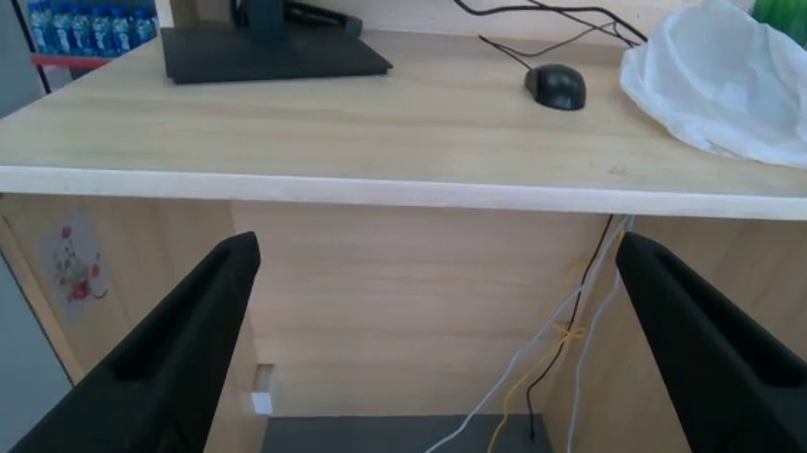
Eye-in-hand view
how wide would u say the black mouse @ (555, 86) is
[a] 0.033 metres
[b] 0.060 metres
[b] 0.060 metres
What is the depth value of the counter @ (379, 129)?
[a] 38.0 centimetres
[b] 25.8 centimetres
[a] 38.0 centimetres
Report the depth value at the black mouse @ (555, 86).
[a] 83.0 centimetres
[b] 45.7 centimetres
[b] 45.7 centimetres
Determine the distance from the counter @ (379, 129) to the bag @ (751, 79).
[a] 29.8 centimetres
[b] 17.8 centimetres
[a] 29.8 centimetres
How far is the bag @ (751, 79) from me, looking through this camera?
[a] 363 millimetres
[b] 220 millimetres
[a] 363 millimetres
